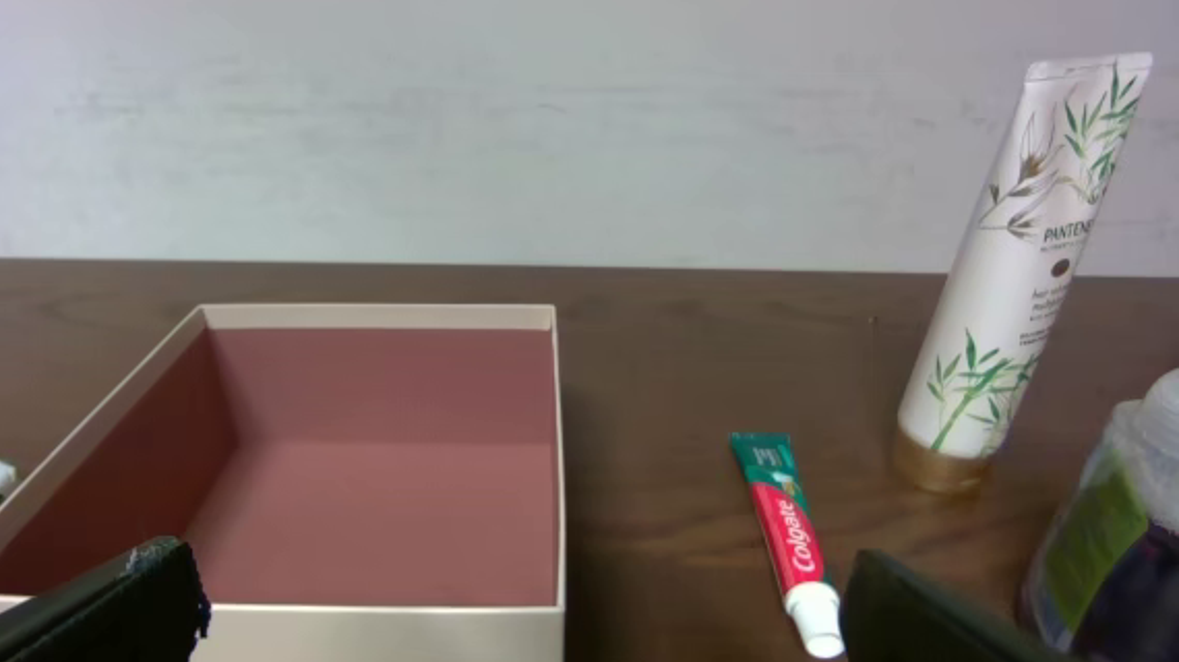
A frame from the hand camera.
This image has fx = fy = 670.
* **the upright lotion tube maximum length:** 20.9 cm
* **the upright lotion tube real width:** 5.1 cm
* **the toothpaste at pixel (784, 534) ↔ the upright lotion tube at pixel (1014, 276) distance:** 15.1 cm
